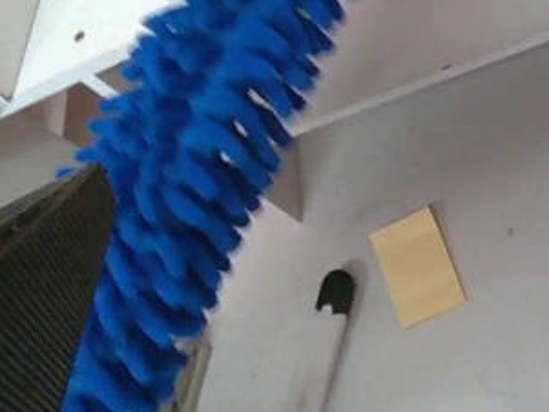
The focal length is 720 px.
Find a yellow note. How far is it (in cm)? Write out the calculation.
Position in the image: (422, 278)
Opposite edges: (400, 221), (435, 315)
Size in pixels = √((435 − 400)² + (315 − 221)²) = 100 px
Real size ≈ 7.5 cm
Depth = focal length × real size / size in pixels = 720 × 7.5 / 100 = 54.0 cm
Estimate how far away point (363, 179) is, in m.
0.595
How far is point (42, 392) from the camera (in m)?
0.117
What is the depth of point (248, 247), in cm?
62.0
